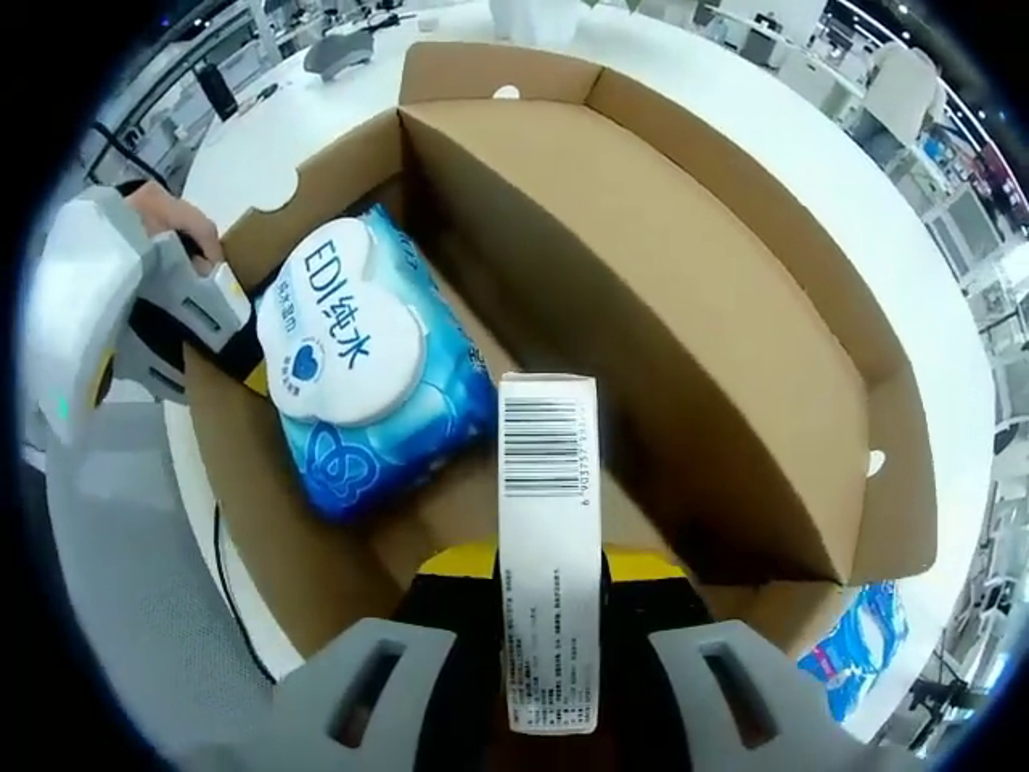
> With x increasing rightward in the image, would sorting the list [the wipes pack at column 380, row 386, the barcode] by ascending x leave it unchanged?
yes
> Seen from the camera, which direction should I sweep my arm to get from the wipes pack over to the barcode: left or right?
right
